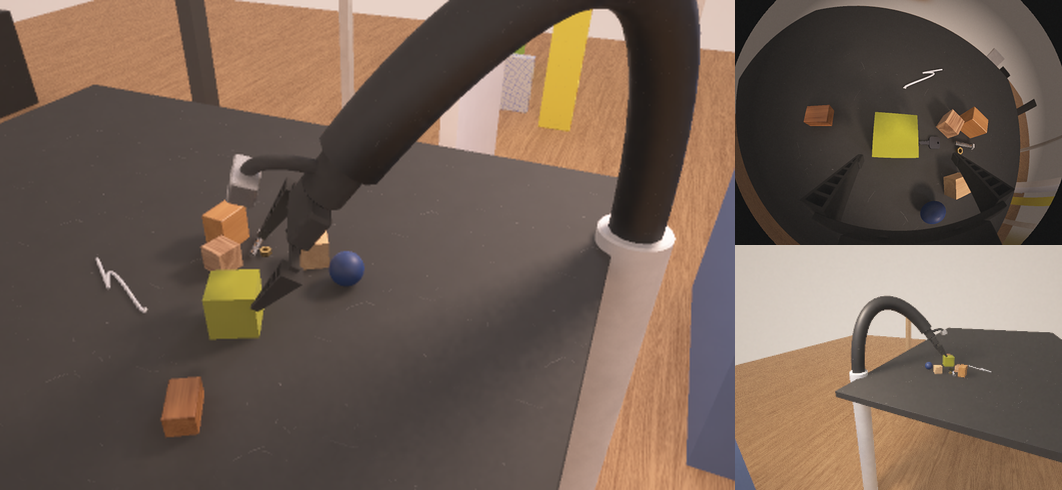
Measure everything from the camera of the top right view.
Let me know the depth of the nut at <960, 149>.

18 cm

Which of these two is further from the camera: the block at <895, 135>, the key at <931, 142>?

the key

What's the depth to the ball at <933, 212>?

10 cm

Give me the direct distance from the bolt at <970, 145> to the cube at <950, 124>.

8 cm

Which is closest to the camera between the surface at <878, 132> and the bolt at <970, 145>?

the surface at <878, 132>

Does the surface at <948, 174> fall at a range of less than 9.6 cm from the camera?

no

